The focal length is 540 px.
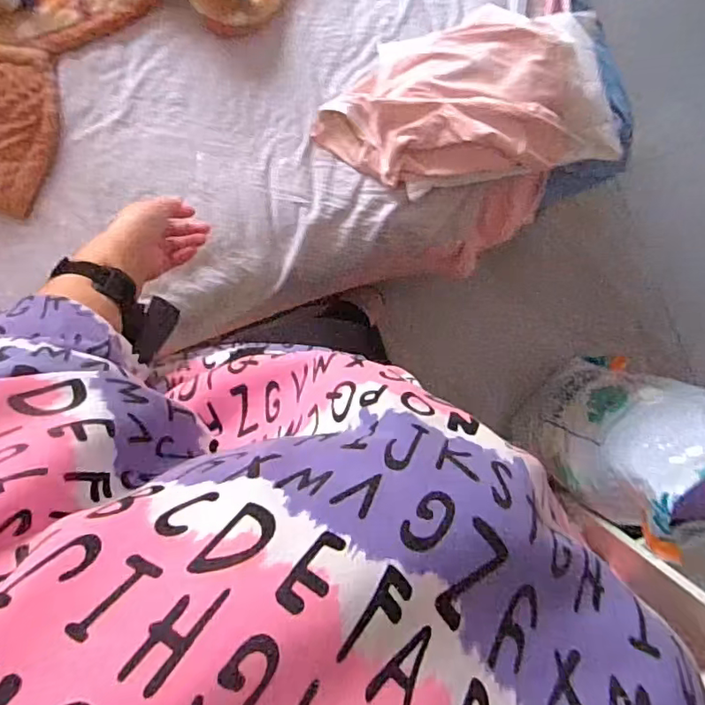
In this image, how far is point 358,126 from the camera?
88.4cm

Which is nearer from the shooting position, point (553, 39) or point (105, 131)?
point (553, 39)

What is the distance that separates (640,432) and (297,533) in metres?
1.036

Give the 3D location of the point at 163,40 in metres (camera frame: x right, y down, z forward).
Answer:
(-0.321, -0.530, 0.889)

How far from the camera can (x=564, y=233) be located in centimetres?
153.4

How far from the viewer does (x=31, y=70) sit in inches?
34.18

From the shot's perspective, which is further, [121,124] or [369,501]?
[121,124]

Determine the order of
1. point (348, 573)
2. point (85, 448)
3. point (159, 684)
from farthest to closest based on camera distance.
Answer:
point (85, 448) > point (348, 573) > point (159, 684)

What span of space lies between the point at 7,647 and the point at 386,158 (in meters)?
0.840

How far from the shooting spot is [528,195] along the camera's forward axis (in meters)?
0.949

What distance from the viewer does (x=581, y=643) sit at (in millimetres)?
222

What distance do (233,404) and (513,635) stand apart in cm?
23.5

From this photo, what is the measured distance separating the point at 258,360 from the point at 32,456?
172 millimetres

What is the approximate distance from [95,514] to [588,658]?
0.639 ft

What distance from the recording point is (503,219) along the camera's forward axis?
0.983 meters

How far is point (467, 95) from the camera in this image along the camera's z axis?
2.697 ft

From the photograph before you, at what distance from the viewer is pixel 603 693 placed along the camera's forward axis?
0.688 feet

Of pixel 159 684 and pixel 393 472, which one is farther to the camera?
pixel 393 472

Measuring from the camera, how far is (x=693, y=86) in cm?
163.9

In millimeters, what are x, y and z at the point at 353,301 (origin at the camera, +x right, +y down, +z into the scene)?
(2, -131, 1340)

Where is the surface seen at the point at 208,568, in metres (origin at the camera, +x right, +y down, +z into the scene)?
(-0.046, 0.068, 0.180)

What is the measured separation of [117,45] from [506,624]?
1.030 metres

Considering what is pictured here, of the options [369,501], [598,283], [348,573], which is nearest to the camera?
[348,573]
